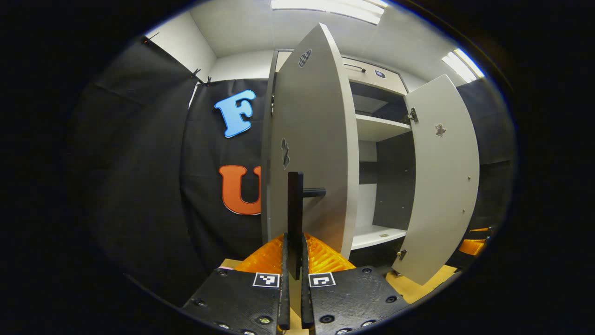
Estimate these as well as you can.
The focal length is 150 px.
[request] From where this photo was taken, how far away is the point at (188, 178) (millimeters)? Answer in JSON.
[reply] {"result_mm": 632}
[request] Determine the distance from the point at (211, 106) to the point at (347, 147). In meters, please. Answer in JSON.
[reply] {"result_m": 0.917}
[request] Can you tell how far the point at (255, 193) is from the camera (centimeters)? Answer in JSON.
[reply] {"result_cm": 71.4}
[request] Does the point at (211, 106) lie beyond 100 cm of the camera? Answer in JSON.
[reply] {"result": false}
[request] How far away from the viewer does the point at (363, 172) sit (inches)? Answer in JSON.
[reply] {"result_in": 24.6}
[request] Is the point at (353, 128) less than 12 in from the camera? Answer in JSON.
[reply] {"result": true}
